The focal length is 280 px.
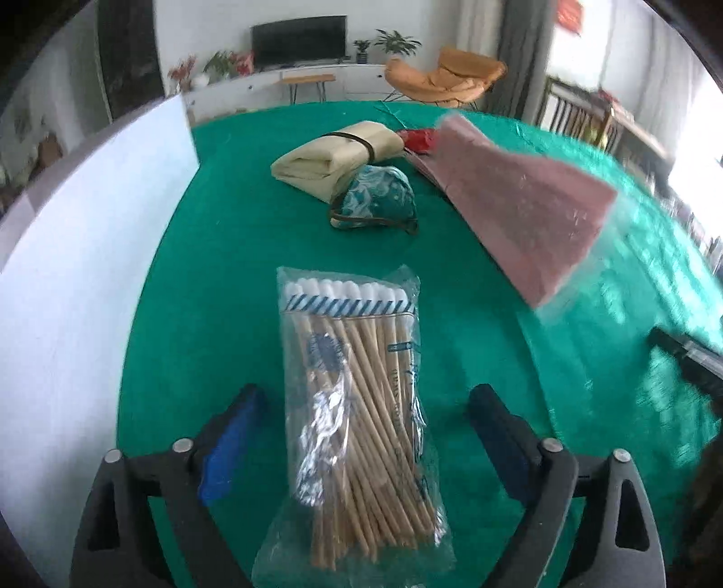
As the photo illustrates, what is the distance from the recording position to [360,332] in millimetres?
110

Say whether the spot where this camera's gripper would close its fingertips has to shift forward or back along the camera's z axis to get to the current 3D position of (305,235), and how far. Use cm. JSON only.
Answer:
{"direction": "forward", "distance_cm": 5.2}

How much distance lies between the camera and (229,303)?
14.9 centimetres

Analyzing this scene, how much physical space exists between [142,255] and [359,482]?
0.205 meters

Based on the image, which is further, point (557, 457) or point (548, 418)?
point (548, 418)

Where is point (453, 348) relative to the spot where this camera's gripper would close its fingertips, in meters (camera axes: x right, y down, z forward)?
(0.045, -0.015, 0.007)

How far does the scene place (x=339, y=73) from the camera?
1.838 m

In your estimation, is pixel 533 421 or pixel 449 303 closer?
pixel 533 421

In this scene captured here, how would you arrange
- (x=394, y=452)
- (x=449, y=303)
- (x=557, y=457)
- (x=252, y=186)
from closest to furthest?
(x=557, y=457) → (x=394, y=452) → (x=449, y=303) → (x=252, y=186)

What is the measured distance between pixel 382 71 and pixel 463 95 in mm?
1127

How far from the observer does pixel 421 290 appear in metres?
0.159

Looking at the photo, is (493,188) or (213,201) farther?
(213,201)

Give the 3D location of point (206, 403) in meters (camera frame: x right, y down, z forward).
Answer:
(-0.078, 0.045, 0.114)

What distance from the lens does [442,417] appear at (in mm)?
116

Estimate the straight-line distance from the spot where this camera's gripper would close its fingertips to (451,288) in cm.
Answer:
7.6

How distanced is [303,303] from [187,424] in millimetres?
84

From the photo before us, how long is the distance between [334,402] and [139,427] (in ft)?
0.369

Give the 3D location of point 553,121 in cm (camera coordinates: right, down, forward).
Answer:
(156.0, -156.7, 151.4)

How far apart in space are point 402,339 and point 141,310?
0.168 m

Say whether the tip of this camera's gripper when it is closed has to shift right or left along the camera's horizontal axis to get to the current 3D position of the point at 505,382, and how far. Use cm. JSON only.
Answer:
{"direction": "right", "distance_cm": 7.0}

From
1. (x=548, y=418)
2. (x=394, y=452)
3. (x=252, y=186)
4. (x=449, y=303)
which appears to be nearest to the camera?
(x=394, y=452)

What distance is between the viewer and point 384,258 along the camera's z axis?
6.80 inches

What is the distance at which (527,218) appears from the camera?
14.6 centimetres

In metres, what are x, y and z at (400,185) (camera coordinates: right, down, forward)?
(0.022, -0.080, 0.166)

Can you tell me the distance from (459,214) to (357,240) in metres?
0.085

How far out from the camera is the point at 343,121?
1.048 feet

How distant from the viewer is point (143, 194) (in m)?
0.150
